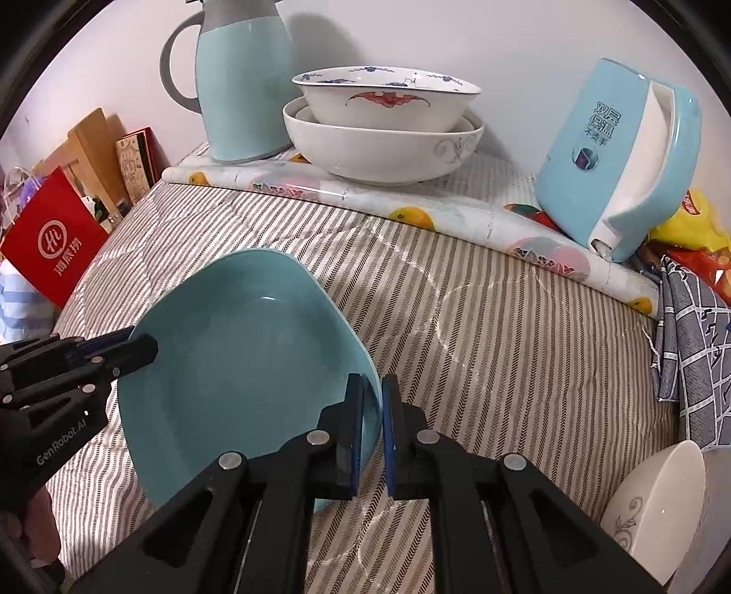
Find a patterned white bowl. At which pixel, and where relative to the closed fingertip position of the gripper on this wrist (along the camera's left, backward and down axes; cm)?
(384,103), offset (-0.8, -3.6, -18.9)

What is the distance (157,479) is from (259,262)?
146mm

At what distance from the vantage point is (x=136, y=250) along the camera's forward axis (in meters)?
0.224

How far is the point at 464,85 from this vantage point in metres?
0.213

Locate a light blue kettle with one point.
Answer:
(617, 156)

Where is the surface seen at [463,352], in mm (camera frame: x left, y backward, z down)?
(-60, -178, 27)

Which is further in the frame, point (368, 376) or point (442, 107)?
point (442, 107)

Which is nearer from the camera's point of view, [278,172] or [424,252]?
[424,252]

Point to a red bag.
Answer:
(50, 238)

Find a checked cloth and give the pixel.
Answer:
[695,347]

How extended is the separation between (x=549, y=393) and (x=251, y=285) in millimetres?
210

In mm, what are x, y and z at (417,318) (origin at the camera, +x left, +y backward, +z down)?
(-31, -189, 5)

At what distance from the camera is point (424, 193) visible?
24.1 centimetres

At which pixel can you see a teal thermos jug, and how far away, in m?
(242,87), 0.207 m

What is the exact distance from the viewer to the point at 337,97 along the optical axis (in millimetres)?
167

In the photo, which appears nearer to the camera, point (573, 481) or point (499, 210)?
point (573, 481)

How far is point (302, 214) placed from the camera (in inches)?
9.38

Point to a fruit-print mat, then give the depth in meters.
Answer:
(411, 215), 0.217 meters

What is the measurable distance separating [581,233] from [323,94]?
26.3 cm

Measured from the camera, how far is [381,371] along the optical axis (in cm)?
17.0

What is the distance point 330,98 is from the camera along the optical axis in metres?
0.171

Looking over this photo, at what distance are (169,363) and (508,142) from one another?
1.426 feet

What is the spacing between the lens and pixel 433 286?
20.3cm
